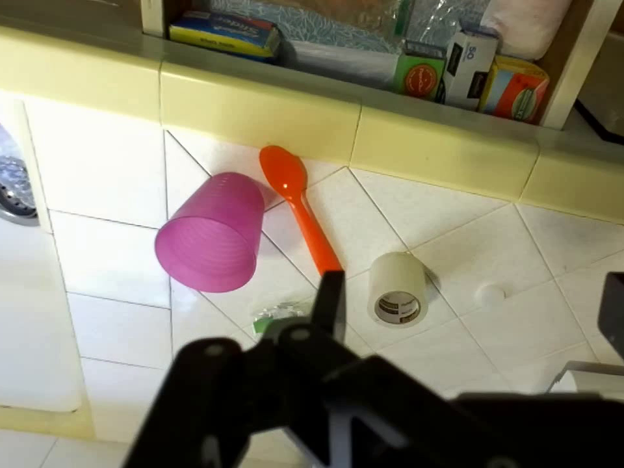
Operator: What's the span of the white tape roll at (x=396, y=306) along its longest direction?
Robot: 7.2 cm
